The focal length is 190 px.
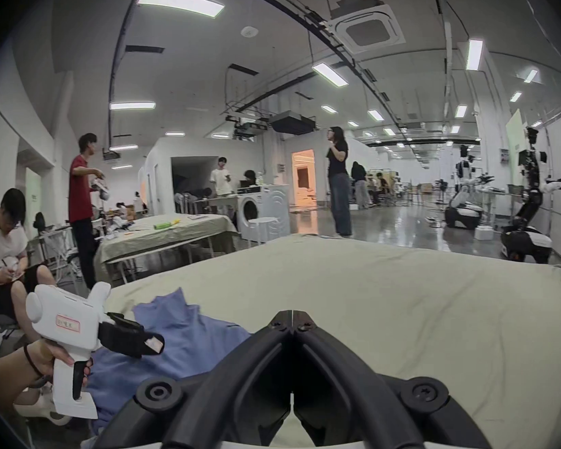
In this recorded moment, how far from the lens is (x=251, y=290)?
0.553 metres

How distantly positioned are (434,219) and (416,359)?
13.991ft

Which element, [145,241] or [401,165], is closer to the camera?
[145,241]

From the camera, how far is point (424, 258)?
636mm

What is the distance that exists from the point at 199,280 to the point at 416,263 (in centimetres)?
80.9

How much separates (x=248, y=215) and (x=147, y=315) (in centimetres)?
256.6

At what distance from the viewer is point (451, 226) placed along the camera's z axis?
2647 millimetres

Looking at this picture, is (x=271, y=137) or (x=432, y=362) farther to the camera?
(x=271, y=137)

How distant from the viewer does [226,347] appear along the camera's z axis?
31.1cm

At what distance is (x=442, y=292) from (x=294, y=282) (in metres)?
0.453

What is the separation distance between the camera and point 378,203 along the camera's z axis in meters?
6.107

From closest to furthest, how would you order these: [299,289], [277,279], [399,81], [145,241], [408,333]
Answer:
[408,333]
[299,289]
[277,279]
[145,241]
[399,81]

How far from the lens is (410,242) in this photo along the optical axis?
2.292 metres

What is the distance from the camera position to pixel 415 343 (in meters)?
0.256

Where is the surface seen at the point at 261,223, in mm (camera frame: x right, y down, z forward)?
(-208, -15, 2091)

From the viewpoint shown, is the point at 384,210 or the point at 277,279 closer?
the point at 277,279

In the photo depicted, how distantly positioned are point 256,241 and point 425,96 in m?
7.745

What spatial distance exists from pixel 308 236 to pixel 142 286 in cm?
92.4

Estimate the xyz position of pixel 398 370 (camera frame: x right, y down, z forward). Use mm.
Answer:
(186, 232, 210)

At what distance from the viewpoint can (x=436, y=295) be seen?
0.380 metres

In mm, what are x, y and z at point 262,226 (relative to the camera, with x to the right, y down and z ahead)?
(-207, 19, 2237)

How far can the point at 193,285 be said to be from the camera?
2.001ft

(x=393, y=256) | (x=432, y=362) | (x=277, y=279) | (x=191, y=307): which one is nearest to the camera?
(x=432, y=362)
